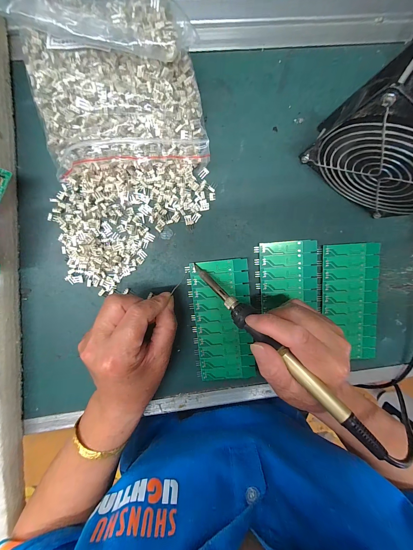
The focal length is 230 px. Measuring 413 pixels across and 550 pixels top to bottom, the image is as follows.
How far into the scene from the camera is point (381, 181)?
8.21 inches

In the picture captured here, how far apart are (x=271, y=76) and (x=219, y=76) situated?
53mm

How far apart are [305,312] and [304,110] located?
21.4 cm

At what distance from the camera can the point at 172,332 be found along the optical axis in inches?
8.60

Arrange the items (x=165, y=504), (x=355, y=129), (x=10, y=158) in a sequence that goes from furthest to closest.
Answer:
(x=10, y=158)
(x=165, y=504)
(x=355, y=129)

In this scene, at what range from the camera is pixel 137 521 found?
187mm

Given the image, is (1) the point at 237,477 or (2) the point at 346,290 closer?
(1) the point at 237,477

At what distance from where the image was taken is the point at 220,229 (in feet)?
0.844

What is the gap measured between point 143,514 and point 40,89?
1.207 feet

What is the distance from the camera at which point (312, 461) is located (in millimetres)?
227

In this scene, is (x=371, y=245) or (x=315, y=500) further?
(x=371, y=245)

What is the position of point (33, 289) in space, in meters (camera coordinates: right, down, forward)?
(-0.184, 0.016, 0.248)

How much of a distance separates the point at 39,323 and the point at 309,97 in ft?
1.247

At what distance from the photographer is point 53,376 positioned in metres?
0.269

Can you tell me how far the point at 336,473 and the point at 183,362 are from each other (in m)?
0.179

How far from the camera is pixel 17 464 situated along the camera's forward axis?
0.260 m

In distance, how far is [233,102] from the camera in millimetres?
241

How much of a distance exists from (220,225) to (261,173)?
7.1cm

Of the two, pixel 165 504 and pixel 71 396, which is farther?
pixel 71 396

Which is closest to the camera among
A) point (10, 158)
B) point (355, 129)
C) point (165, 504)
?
point (355, 129)

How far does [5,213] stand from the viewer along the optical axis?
21.6 centimetres

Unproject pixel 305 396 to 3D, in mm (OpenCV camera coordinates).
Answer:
(81, 100, 192)

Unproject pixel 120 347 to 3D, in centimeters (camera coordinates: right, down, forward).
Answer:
(-6.6, 5.6, 18.0)
